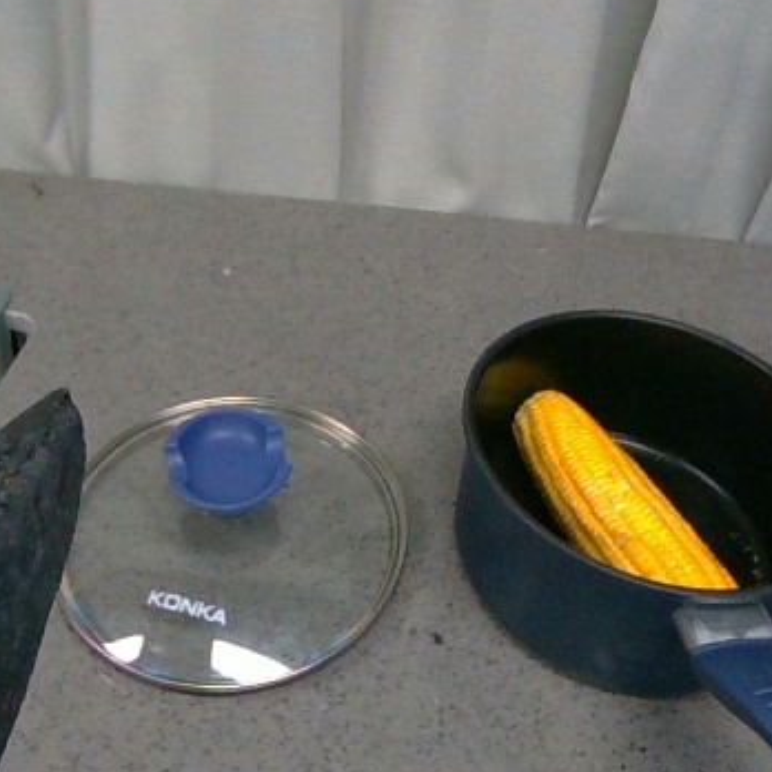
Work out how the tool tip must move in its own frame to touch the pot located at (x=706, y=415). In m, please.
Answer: right: 0.169, down: 0.231 and forward: 0.279
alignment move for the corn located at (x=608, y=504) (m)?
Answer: right: 0.097 and down: 0.215
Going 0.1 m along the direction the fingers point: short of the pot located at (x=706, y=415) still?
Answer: yep
